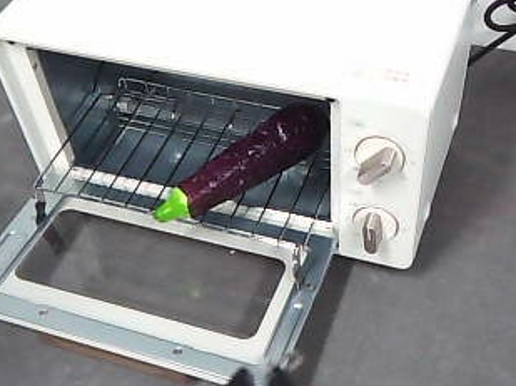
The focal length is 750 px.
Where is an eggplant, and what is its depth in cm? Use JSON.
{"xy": [246, 157], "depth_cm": 61.3}
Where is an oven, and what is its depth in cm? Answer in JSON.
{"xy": [249, 0], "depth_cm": 60.3}
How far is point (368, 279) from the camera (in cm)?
67.0
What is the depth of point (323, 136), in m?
0.64
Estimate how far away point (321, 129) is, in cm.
63.0
